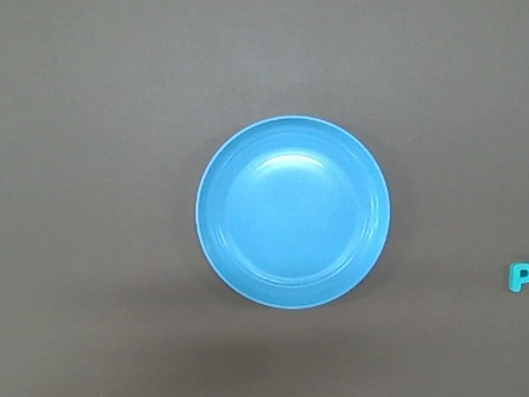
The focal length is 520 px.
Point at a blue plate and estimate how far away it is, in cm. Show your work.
Position in the image: (292, 195)
Edges: (196, 212), (389, 212)
Size in pixels = 389 - 196 = 193 px
Actual size ≈ 19.6 cm
Depth = focal length · actual size / size in pixels = 520 · 19.6 / 193 = 52.8 cm
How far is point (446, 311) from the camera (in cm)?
57.0
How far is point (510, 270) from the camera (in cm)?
56.1
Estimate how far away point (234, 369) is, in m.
0.58
